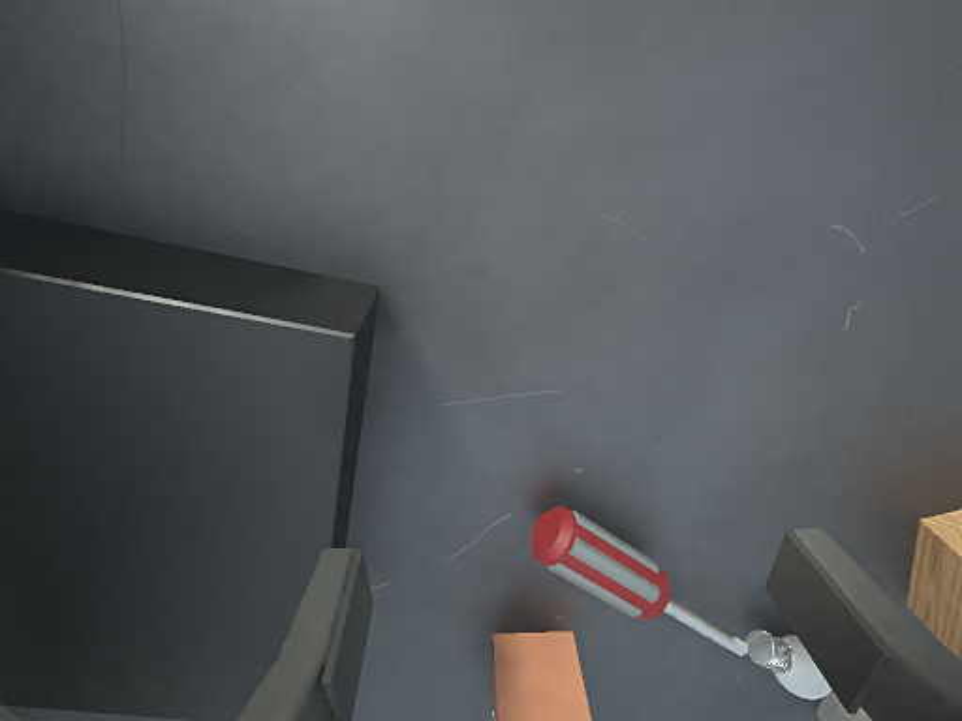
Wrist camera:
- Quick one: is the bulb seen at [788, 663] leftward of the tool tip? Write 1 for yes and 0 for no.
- 0
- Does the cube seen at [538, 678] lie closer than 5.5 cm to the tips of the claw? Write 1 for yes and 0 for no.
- 0
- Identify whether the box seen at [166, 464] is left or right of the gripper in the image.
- Left
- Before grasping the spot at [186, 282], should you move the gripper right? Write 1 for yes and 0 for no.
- 0
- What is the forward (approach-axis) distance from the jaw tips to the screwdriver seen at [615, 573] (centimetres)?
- 3.1 cm
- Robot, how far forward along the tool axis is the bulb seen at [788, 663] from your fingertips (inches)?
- 1.4 in
